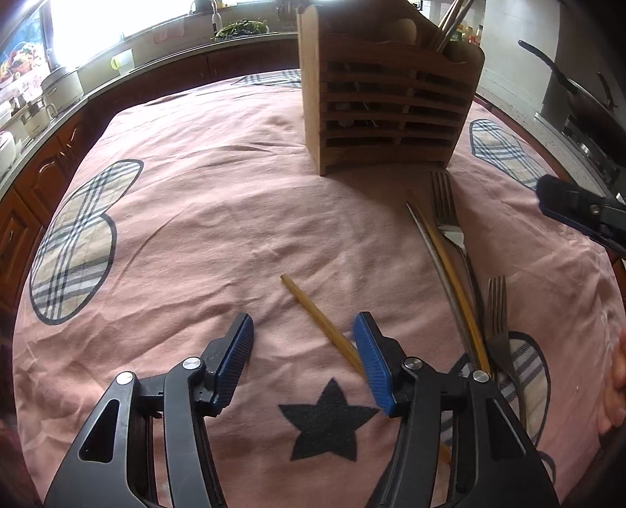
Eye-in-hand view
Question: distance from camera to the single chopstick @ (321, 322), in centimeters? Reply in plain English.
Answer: The single chopstick @ (321, 322) has a depth from the camera of 12.1 cm.

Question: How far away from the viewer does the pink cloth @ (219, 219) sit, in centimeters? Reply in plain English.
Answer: The pink cloth @ (219, 219) sits 16.1 cm from the camera.

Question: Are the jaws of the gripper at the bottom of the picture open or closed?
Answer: Open

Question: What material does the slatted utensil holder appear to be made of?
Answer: The slatted utensil holder appears to be made of wood.

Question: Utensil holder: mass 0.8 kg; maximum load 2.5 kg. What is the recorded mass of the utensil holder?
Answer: The recorded mass of the utensil holder is 0.8 kg.

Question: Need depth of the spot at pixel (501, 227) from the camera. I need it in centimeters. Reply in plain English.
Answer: From where the picture was taken, the spot at pixel (501, 227) is about 15.8 cm away.

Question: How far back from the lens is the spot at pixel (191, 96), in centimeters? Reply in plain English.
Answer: The spot at pixel (191, 96) appears at a camera distance of 34.3 cm.

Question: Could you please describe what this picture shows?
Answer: A gripper with blue-tipped jaws is positioned over a table covered with a patterned pink cloth, on which forks, chopsticks and a slatted utensil holder rest in a kitchen setting.

